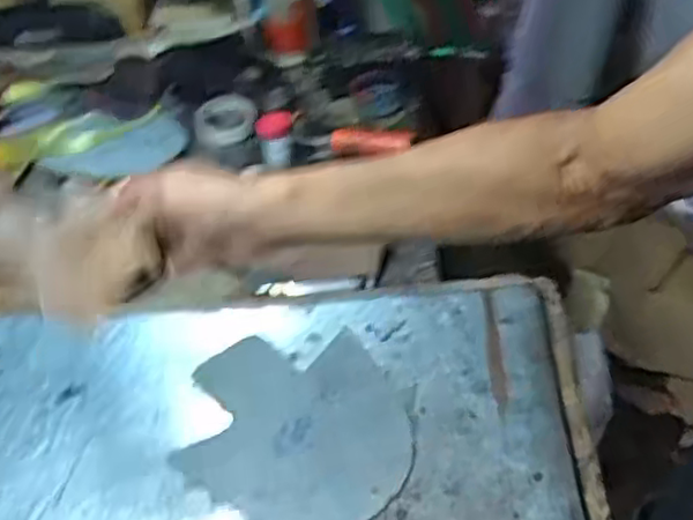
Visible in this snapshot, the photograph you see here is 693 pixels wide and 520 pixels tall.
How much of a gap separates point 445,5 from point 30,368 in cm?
111.6

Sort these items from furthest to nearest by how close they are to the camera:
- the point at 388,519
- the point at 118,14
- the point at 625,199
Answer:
the point at 118,14 → the point at 388,519 → the point at 625,199

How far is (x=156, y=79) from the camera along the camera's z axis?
1.156 m

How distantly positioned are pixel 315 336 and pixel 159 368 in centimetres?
15.2

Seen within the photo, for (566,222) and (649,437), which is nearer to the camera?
(566,222)

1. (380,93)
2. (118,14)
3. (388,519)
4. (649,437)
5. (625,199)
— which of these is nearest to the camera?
(625,199)

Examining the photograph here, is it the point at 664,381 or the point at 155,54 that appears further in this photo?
the point at 664,381

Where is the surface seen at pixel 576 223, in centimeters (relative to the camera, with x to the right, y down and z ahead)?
(15.4, -2.5, 50.2)

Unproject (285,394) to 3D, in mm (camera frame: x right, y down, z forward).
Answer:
(-54, 119, 682)

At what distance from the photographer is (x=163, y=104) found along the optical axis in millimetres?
1125

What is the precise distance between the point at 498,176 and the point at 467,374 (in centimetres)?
23.3

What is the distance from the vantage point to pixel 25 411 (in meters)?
0.707

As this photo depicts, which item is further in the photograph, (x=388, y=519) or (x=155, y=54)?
(x=155, y=54)

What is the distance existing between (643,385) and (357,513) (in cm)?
127.3

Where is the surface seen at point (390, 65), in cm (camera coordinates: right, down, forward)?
(6.9, -30.1, 114.9)

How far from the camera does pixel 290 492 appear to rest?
0.610 meters

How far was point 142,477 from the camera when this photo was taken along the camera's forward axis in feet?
2.093

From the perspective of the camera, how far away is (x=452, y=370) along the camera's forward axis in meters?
0.674

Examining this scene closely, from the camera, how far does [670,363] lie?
1.703m

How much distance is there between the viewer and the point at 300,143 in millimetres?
1045

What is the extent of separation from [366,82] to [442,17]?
47.7 cm

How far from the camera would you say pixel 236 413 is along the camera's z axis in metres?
0.675

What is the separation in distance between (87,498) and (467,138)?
1.371 ft
